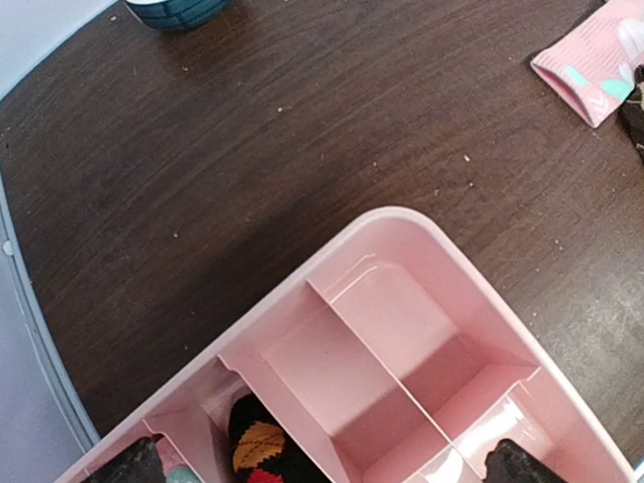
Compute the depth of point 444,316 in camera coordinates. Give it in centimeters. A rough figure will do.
25 cm.
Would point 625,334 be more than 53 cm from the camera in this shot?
No.
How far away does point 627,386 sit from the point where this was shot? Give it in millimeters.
227 mm.
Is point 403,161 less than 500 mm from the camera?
Yes.
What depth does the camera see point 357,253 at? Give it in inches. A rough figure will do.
9 in.
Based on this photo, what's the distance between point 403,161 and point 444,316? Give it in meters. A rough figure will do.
0.12 m.
